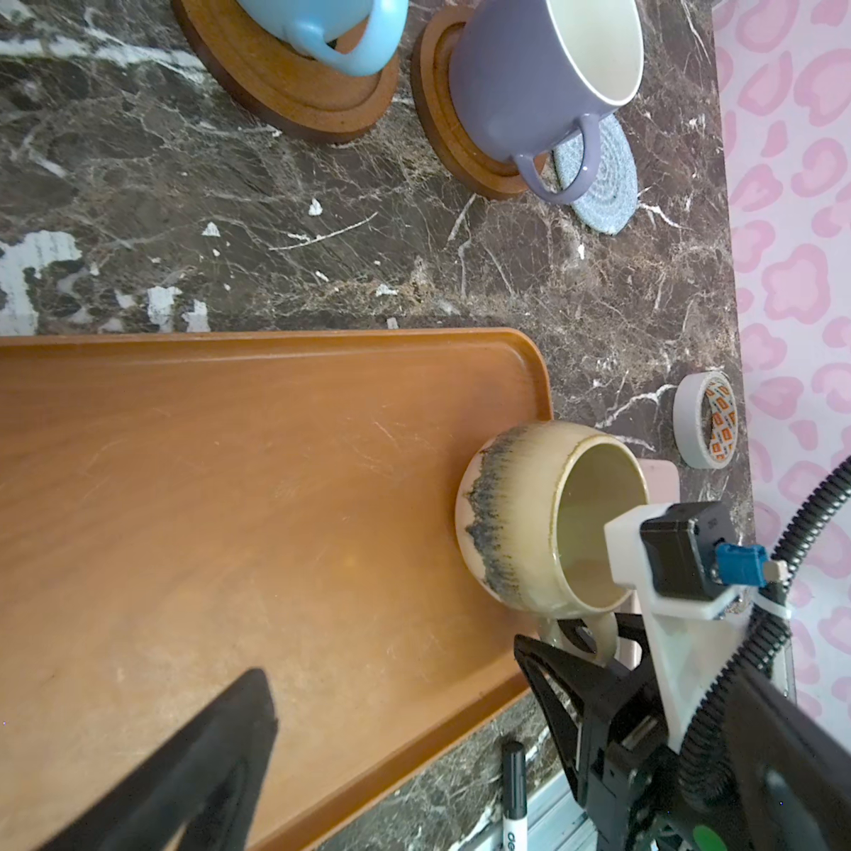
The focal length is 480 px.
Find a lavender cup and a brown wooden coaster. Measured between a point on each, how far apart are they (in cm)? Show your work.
Lavender cup: at (548, 60), depth ≈ 24.3 cm
Brown wooden coaster: at (322, 104), depth ≈ 24.3 cm
Offset across the image ≈ 11.7 cm
Depth offset = 24.3 − 24.3 = 0.0 cm
Straight-line distance = √(offset across the image² + depth offset²) = √(11.7² + 0.0²) = 11.7 cm
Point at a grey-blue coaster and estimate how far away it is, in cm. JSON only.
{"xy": [605, 208], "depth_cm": 40.2}
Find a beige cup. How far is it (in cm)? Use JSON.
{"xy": [553, 476], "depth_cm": 23.3}
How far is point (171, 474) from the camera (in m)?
0.199
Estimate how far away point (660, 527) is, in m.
0.194
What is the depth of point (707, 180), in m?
0.542
